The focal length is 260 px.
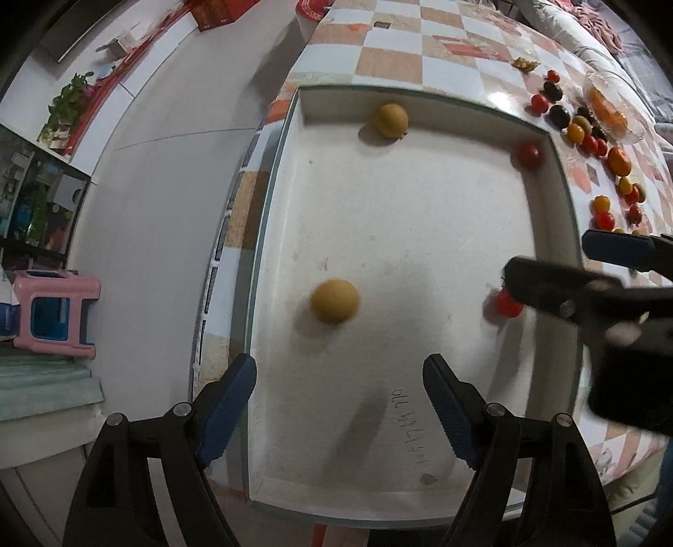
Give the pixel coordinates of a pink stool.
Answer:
(55, 312)

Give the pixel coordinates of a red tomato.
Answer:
(507,304)

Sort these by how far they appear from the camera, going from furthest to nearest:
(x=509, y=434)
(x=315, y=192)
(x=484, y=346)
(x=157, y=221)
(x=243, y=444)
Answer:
(x=157, y=221) > (x=315, y=192) > (x=484, y=346) > (x=243, y=444) > (x=509, y=434)

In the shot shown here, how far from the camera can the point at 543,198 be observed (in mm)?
159

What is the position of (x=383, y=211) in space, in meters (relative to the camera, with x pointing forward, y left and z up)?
(0.166, -0.030, 0.050)

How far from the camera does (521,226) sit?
0.518ft

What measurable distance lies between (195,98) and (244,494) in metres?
1.468

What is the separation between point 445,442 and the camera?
14.1 centimetres

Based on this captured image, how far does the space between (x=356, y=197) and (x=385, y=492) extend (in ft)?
0.684

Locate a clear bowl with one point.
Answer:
[610, 107]

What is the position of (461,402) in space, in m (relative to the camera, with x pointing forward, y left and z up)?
(0.081, -0.045, -0.042)

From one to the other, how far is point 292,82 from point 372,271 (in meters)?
0.202

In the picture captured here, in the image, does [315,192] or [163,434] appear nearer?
[163,434]

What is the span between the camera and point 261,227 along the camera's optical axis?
0.138 m

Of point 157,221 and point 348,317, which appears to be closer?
point 348,317

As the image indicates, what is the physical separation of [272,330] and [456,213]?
5.74 inches

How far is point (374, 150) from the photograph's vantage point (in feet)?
0.568

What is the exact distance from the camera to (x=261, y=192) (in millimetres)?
178

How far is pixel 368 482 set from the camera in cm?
14.1

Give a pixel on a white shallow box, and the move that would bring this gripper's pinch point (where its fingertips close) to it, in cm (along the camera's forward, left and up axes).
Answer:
(551, 236), offset (2.2, -16.9, 7.5)

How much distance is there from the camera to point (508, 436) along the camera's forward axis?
0.197 feet
